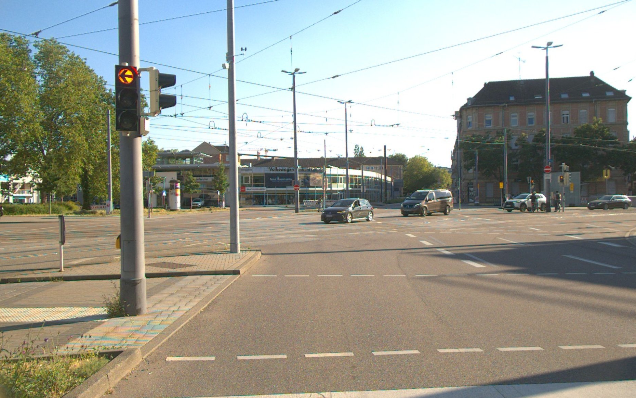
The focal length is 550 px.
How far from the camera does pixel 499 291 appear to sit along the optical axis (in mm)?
9638

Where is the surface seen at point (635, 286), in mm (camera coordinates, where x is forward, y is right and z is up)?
(10178, 5871, -1545)

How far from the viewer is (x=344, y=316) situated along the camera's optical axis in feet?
24.2

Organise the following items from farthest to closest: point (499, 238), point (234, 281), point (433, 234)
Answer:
point (433, 234), point (499, 238), point (234, 281)

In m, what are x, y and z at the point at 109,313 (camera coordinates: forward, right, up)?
(7.62, -2.86, -1.51)

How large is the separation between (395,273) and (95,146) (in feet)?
198

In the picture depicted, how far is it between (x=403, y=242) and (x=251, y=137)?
60.0ft

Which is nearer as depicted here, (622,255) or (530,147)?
(622,255)

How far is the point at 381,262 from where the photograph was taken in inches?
552

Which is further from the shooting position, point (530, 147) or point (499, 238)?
point (530, 147)

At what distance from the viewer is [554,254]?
16.1 metres

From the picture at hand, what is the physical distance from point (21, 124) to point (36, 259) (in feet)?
157

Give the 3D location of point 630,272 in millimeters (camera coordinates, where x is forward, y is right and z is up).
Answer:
(12236, 6933, -1564)

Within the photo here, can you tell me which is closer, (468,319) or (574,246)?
(468,319)

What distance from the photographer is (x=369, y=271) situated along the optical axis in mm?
12170

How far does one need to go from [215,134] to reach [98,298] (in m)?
25.5

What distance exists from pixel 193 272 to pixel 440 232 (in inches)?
601

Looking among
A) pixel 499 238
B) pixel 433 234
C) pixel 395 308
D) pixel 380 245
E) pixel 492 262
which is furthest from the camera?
pixel 433 234

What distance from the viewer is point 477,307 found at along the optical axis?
813 centimetres

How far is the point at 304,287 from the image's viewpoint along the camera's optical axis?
32.3 ft

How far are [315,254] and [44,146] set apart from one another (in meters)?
56.8

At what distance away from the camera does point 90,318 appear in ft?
23.8

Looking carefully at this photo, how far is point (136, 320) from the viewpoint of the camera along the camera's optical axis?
7082 mm
